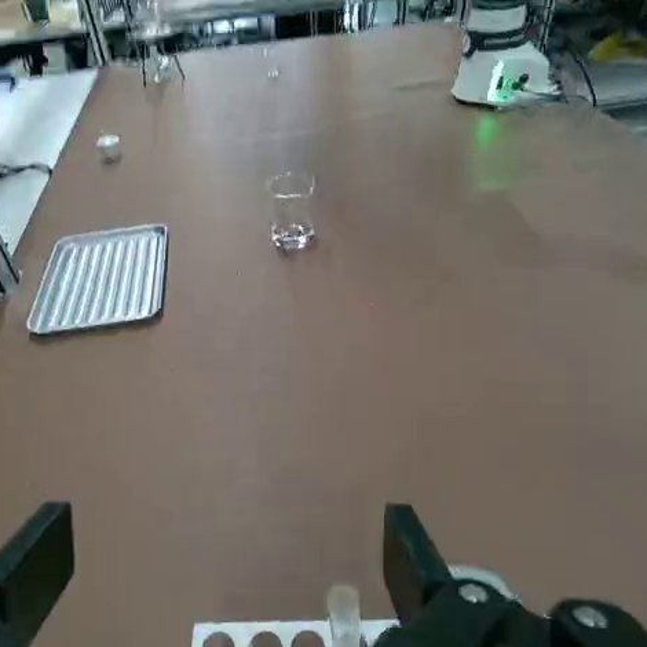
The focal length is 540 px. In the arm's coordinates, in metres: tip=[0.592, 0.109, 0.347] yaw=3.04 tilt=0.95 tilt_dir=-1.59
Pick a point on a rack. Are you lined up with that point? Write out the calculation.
Rack: at (271, 642)
Going straight down, the gripper lands: below the image
Error right in the image ≈ -0.018 m
Error up in the image ≈ 0.045 m
Image right, in the arm's axes = (cos(yaw), sin(yaw)) = (cos(3.04), sin(3.04)) = (-0.995, 0.101)
Image up, in the arm's axes = (-sin(yaw), cos(yaw)) = (-0.101, -0.995)
Move = error right * image right + error up * image up = -0.018 * (-0.995, 0.101) + 0.045 * (-0.101, -0.995) = (0.013, -0.047) m
Target = tip + move = (0.592, 0.109) + (0.013, -0.047) = (0.605, 0.062) m
Length of the move = sqrt(0.013^2 + (-0.047)^2) = 0.049 m
Lined up (within 0.02 m)? 0.049 >= 0.02, so no
